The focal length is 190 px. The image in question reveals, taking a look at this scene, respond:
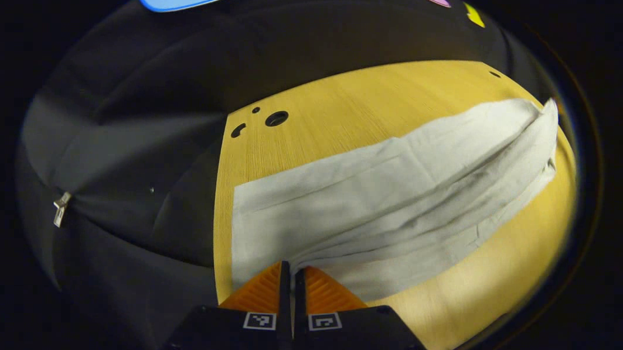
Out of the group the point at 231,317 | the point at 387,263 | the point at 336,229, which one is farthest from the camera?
the point at 336,229

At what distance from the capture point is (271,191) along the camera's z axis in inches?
10.12

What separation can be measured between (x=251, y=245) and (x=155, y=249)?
0.38 m

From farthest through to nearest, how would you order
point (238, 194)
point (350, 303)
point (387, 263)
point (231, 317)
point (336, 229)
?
point (238, 194), point (336, 229), point (387, 263), point (350, 303), point (231, 317)

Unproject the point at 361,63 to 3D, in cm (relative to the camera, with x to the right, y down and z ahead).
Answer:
(13.5, -32.3, 38.9)

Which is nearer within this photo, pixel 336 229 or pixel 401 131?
pixel 336 229

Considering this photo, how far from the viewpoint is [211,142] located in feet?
1.57

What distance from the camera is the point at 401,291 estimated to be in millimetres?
130

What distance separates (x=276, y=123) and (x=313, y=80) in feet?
0.62

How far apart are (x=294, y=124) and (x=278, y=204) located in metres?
0.19

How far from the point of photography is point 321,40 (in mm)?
295

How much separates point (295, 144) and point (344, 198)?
14.6 cm

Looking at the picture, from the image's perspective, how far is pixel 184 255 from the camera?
396 mm

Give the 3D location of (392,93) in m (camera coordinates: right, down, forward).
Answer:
(0.177, -0.197, 0.340)

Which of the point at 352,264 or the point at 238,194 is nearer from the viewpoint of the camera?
the point at 352,264

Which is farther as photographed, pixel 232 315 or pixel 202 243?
pixel 202 243

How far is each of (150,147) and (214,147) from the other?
194 millimetres

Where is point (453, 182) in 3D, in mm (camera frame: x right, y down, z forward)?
(174, 9, 181)

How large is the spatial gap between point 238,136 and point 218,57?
0.20 meters

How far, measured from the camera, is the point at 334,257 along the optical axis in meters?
0.16

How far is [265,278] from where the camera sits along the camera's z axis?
11.0 centimetres

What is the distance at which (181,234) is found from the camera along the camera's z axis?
1.352ft

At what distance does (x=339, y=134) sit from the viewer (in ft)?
0.98
